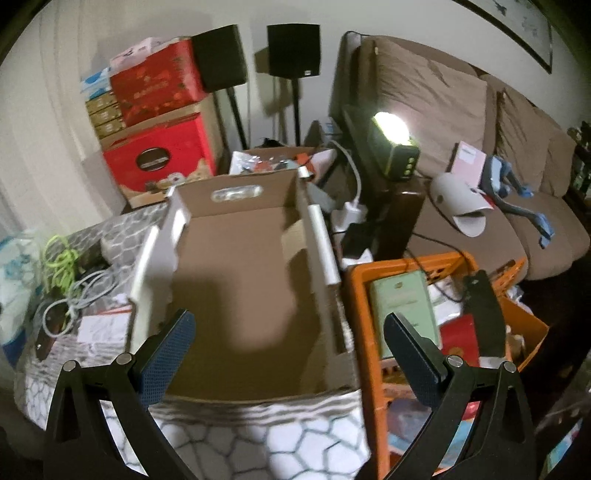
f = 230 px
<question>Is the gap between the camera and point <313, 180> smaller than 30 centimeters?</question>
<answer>No.</answer>
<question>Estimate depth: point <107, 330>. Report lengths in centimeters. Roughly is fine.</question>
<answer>20</answer>
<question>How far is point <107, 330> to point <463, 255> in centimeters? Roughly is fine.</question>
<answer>55</answer>
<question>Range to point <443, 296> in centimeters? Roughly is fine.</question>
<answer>32</answer>
